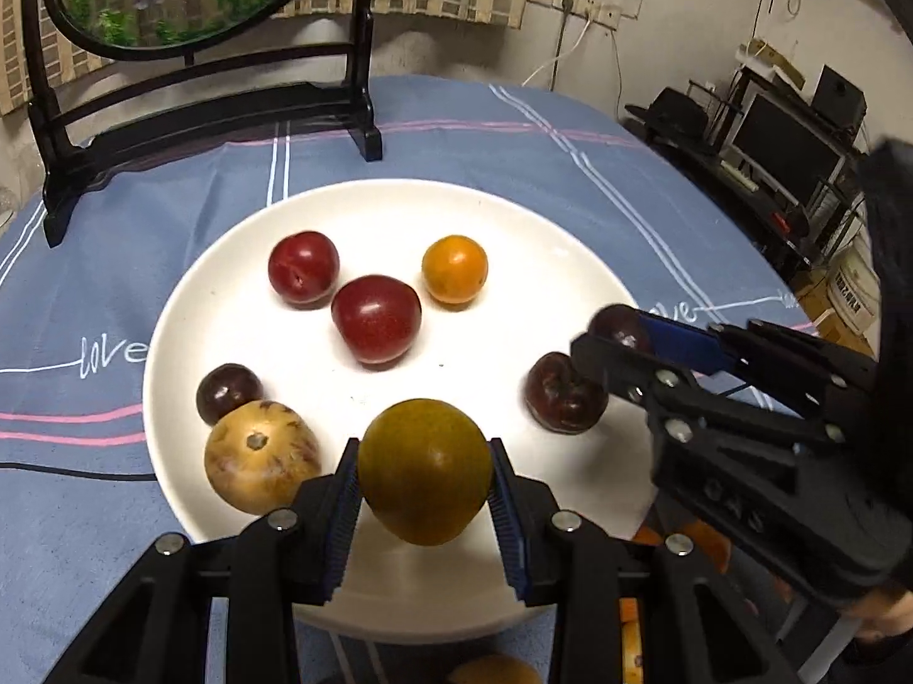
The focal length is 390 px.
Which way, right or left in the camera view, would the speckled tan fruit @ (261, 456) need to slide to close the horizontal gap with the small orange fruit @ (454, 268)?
Right.
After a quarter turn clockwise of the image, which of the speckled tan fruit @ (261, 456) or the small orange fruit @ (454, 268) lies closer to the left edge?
The speckled tan fruit.
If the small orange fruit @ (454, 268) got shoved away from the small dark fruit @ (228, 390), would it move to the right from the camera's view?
Yes.
